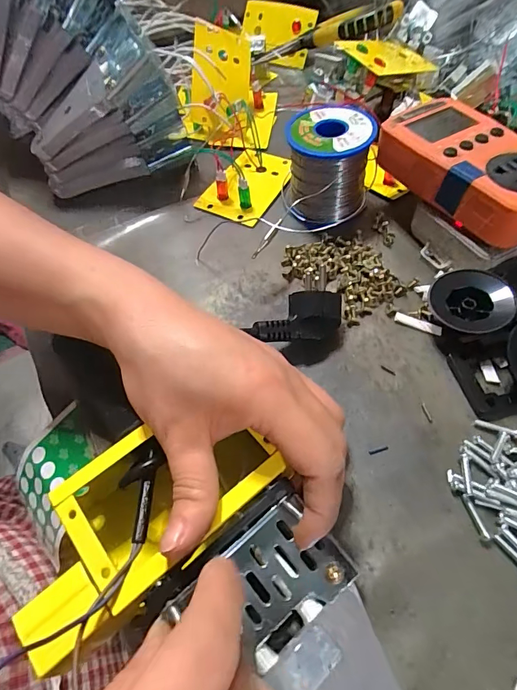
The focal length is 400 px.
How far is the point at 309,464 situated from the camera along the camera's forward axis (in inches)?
6.41

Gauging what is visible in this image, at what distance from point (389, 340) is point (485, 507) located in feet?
0.36

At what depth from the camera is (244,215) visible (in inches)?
13.36

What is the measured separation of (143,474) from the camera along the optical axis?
18.9 cm

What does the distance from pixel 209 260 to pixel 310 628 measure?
24.1cm

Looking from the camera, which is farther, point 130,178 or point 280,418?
point 130,178

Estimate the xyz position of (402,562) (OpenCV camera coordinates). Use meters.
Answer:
(0.070, 0.106, 0.194)

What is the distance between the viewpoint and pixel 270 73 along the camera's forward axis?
465 mm

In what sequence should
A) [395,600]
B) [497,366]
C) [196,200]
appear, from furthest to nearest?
[196,200] → [497,366] → [395,600]

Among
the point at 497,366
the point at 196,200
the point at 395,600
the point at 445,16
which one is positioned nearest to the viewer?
the point at 395,600

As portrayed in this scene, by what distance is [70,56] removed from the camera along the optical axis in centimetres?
35.9

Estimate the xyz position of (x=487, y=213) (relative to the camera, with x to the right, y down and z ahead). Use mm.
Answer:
(141, -81, 246)

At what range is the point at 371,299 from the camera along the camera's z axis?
27.8 centimetres

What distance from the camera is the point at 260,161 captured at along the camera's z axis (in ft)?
1.22

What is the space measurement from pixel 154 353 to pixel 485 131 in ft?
0.87

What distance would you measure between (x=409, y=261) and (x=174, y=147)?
0.748 ft

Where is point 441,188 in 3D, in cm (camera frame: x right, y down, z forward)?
(12.2, -10.4, 26.7)

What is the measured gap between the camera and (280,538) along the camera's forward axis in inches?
7.16

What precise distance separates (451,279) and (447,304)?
0.055 ft

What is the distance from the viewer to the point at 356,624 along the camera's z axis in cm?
16.7

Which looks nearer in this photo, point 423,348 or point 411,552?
point 411,552

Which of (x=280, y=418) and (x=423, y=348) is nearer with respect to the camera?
(x=280, y=418)

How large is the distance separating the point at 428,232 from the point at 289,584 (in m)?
0.25
